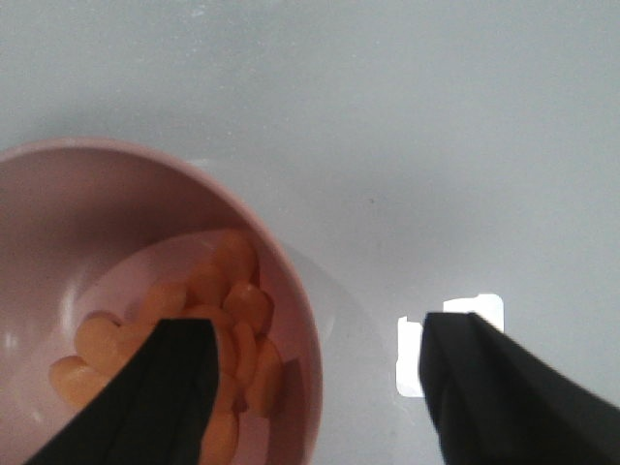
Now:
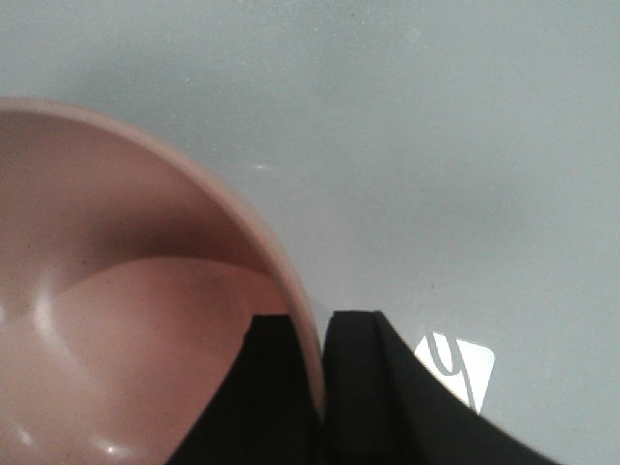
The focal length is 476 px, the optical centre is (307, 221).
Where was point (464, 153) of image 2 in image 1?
[362, 61]
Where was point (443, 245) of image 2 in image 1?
[367, 156]
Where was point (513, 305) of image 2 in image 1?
[450, 193]
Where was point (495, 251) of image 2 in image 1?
[418, 146]
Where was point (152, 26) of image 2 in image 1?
[27, 26]
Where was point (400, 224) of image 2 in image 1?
[322, 147]
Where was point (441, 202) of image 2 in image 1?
[354, 115]
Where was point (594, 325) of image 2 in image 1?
[530, 189]
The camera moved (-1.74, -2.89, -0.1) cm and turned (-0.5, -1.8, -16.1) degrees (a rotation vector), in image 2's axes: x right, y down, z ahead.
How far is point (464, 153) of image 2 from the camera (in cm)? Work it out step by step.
In image 1: (362, 61)
Lens distortion: small
With the camera's turn undone = (362, 61) rotated by (0.5, 1.8, 16.1) degrees = (420, 79)
Disparity in y = 79 - 153 = -74 px
Pixels from centre = 79 - 221 = -142 px
Depth = (focal length × move down - pixels from centre × move ahead) / disparity = (476 × (-2.89) - (-142) × (-0.1)) / (-74) = (-1375.64 - 14.2) / (-74) = -1389.84 / (-74) = 18.8 cm
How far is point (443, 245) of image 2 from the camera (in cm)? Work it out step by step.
In image 1: (367, 156)
Lens distortion: small
With the camera's turn undone = (367, 156) rotated by (0.5, 1.8, 16.1) degrees = (399, 173)
Disparity in y = 173 - 245 = -72 px
Pixels from centre = 173 - 221 = -48 px
Depth = (focal length × move down - pixels from centre × move ahead) / disparity = (476 × (-2.89) - (-48) × (-0.1)) / (-72) = (-1375.64 - 4.8) / (-72) = -1380.44 / (-72) = 19.2 cm
